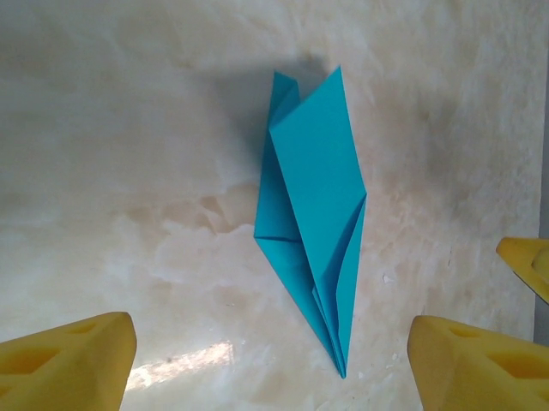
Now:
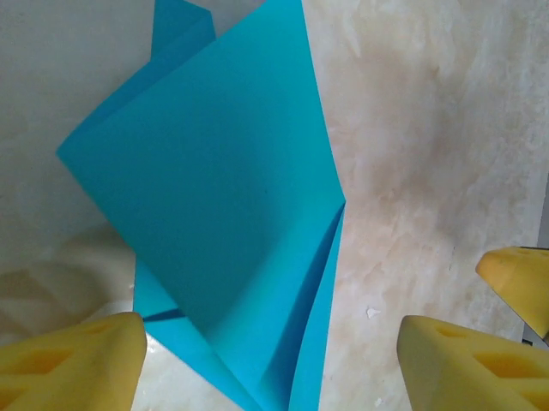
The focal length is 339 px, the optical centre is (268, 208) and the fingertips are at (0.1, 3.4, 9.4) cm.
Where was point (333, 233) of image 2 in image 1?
[358, 211]
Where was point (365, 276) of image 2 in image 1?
[381, 249]
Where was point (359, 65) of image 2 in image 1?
[374, 110]
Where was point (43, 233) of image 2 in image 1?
[222, 180]
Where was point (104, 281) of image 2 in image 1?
[242, 211]
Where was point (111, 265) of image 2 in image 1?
[247, 204]
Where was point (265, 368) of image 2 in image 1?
[321, 275]
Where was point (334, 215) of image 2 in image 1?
[359, 200]
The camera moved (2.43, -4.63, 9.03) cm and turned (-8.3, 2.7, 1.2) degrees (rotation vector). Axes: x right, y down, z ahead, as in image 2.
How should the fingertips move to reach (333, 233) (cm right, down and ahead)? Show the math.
Match in image 1: (358, 211)
Lens distortion: small
Corrected for the turn = (358, 211) rotated by (8.3, -2.7, -1.2) degrees = (341, 160)
Disparity in y = 160 - 233 = -73 px
Pixels from centre = 160 - 208 = -48 px
Depth = (focal length * move down - pixels from centre * move ahead) / disparity = (339 * (-4.63) - (-48) * 9.03) / (-73) = (-1569.57 - (-433.44)) / (-73) = -1136.13 / (-73) = 15.6 cm
Right of the camera = (x - centre x) * depth / focal length = (333 - 268) * 15.6 / 339 = 3.0 cm
Down from the camera = (y - centre y) * depth / focal length = (233 - 208) * 15.6 / 339 = 1.2 cm
Offset = (right, down, depth) - fingertips = (3.0, 1.2, 15.6) - (0.1, 3.4, 9.4) = (2.9, -2.2, 6.2) cm
If I closed now, would that point be between the fingertips? no
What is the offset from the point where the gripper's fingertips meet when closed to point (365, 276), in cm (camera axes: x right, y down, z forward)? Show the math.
Match in image 1: (381, 249)
Lens distortion: small
Corrected for the turn = (381, 249) rotated by (8.3, -2.7, -1.2) degrees = (363, 197)
Disparity in y = 197 - 276 = -79 px
Pixels from centre = 197 - 208 = -11 px
Depth = (focal length * move down - pixels from centre * move ahead) / disparity = (339 * (-4.63) - (-11) * 9.03) / (-79) = (-1569.57 - (-99.33)) / (-79) = -1470.24 / (-79) = 18.6 cm
Right of the camera = (x - centre x) * depth / focal length = (365 - 268) * 18.6 / 339 = 5.3 cm
Down from the camera = (y - centre y) * depth / focal length = (276 - 208) * 18.6 / 339 = 3.7 cm
Offset = (right, down, depth) - fingertips = (5.3, 3.7, 18.6) - (0.1, 3.4, 9.4) = (5.2, 0.3, 9.2) cm
If I closed now, would that point be between the fingertips? no
